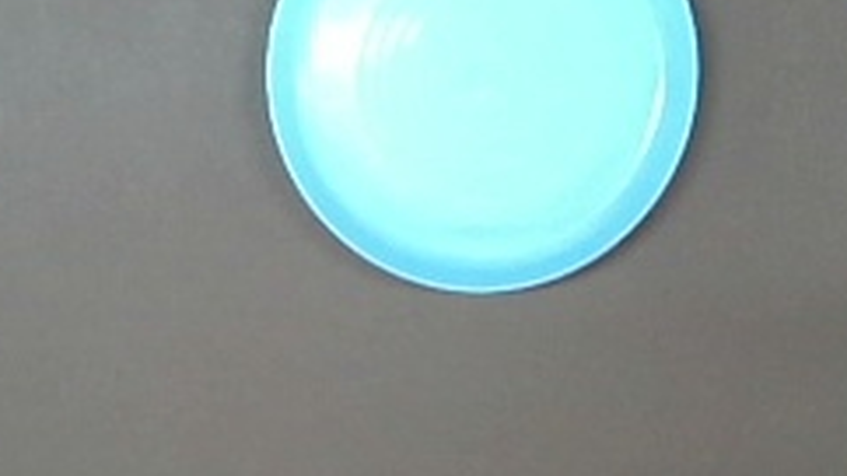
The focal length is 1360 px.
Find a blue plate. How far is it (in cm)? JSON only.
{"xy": [488, 47], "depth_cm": 58.3}
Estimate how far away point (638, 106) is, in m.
0.58
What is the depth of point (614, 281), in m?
0.61
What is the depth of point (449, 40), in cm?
58.3
